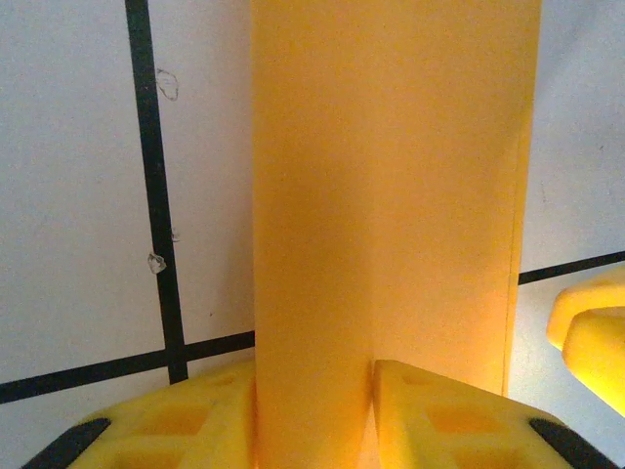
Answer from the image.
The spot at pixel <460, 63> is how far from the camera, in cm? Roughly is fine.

10 cm

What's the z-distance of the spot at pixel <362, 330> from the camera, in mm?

94 mm

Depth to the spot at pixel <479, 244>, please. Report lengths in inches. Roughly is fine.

4 in

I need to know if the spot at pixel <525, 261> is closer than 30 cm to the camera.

yes

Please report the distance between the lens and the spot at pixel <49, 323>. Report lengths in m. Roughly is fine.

0.07 m

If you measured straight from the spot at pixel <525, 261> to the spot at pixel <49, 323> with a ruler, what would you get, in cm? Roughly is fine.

13 cm

